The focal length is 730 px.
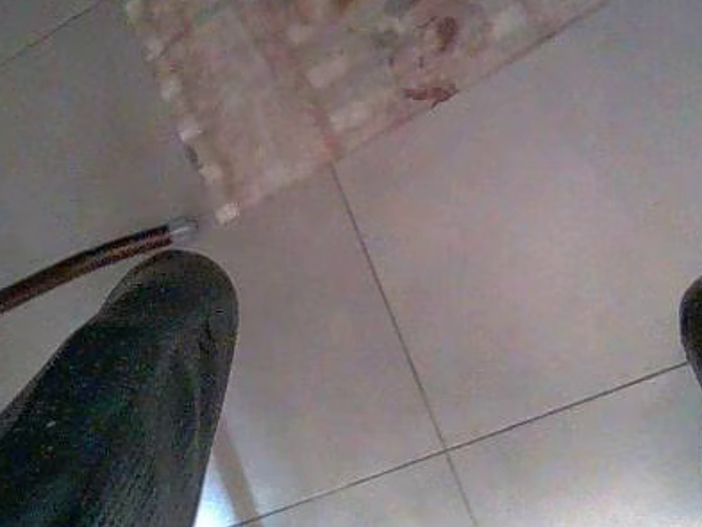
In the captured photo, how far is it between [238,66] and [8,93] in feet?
0.989

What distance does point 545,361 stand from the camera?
64.3cm

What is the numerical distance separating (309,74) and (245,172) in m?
0.119

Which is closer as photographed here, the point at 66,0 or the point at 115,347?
the point at 115,347

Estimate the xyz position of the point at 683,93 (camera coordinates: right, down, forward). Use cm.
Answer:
(28.6, -14.6, 59.7)

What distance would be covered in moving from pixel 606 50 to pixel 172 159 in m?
0.451

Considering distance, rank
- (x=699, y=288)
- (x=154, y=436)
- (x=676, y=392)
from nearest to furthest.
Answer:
(x=154, y=436), (x=699, y=288), (x=676, y=392)

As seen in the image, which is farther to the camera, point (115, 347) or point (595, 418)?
point (595, 418)

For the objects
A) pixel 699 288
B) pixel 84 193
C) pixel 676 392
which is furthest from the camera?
pixel 84 193

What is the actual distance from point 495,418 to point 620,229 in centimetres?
20.6

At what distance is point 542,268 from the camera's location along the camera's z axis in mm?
643

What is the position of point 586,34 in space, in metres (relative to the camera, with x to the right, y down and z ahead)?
(0.210, -0.203, 0.625)

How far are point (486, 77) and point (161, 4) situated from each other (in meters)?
0.364

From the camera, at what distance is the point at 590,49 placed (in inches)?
24.56

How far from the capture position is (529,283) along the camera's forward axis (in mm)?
648

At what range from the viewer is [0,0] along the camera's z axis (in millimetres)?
871

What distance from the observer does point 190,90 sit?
2.542ft

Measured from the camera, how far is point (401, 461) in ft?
2.280

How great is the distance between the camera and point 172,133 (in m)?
0.786

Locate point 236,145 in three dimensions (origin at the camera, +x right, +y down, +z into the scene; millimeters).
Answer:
(-115, -121, 755)

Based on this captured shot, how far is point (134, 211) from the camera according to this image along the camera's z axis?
0.805 m

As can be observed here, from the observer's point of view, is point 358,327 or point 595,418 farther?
point 358,327

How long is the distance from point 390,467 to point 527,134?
340mm
